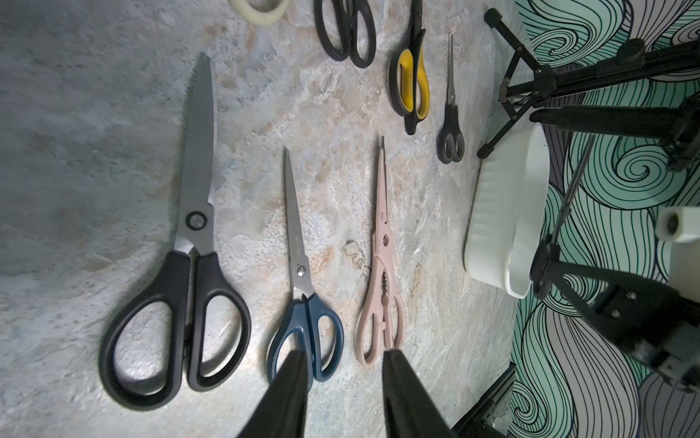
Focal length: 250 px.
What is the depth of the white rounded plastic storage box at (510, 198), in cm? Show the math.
Actual span ≈ 21.4 cm
Endpoints: (493, 285), (525, 129)
Span in pixels = √((525 − 493)² + (285 − 129)²) = 159 px
Distance = focal length × actual span / span in pixels = 250 × 21.4 / 159 = 33.6 cm
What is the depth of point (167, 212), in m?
0.128
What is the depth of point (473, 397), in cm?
48.1
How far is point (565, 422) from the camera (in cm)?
61.3
